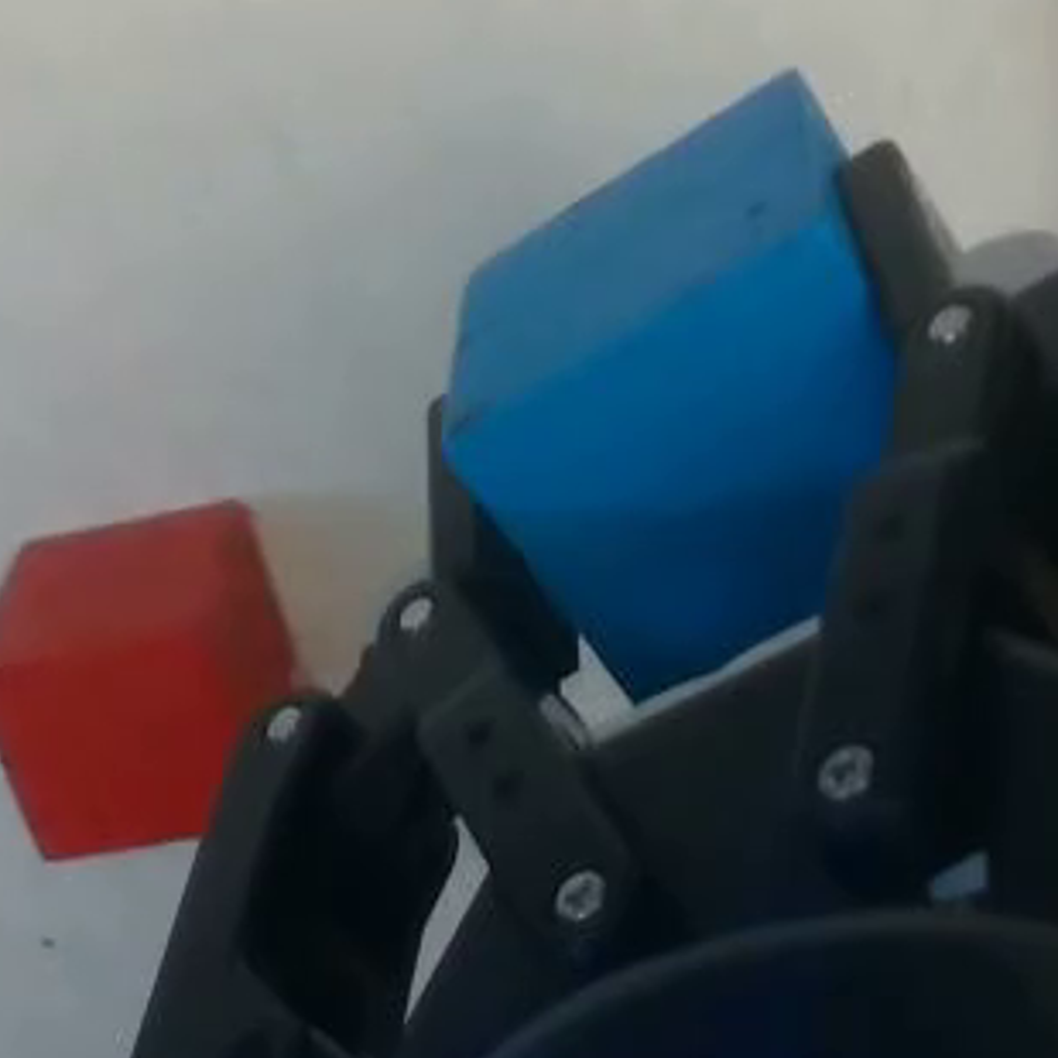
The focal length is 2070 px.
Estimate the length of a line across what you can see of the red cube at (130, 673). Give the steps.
Real size: about 6.5 cm
Edge pixels: (102, 530), (164, 838)
Size in pixels = sqrt((164 - 102)^2 + (838 - 530)^2) = 314 px
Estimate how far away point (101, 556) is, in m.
0.417
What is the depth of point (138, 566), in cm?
40.8
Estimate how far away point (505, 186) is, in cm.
38.6
